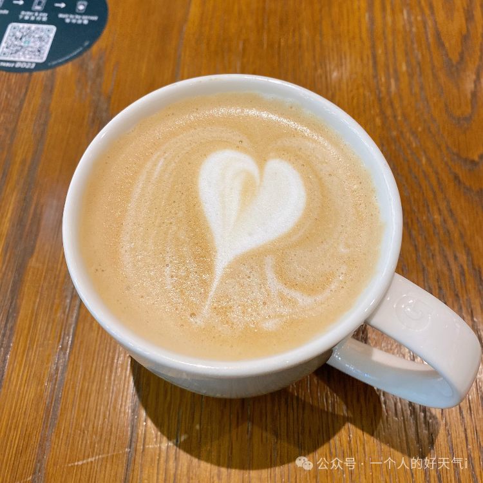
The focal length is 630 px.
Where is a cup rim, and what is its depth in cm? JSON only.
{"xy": [219, 365], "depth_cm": 17.6}
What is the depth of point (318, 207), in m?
0.212
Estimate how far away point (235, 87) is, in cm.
22.9
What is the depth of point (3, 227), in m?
0.246
